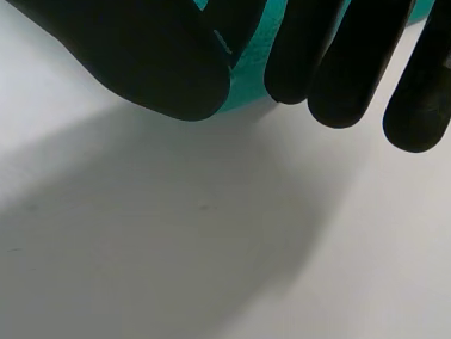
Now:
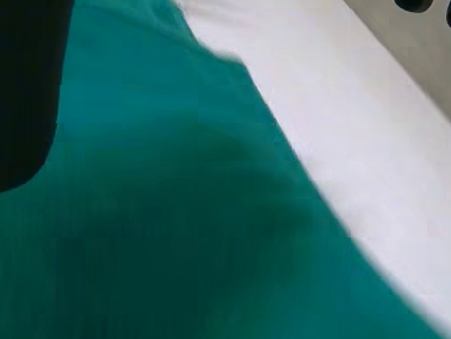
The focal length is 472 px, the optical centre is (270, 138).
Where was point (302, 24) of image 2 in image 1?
out of view
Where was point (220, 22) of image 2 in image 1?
out of view
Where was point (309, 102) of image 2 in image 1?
out of view
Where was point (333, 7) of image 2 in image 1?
out of view
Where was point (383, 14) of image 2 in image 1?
out of view
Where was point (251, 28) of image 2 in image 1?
out of view
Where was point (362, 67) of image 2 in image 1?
out of view
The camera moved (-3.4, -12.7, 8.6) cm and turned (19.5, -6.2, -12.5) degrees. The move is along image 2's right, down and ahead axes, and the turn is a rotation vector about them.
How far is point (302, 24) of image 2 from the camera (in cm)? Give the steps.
In image 1: out of view, so can't triangulate
Depth ≈ 53.7 cm
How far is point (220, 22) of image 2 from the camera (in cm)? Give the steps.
In image 1: out of view, so can't triangulate
Depth ≈ 42.2 cm
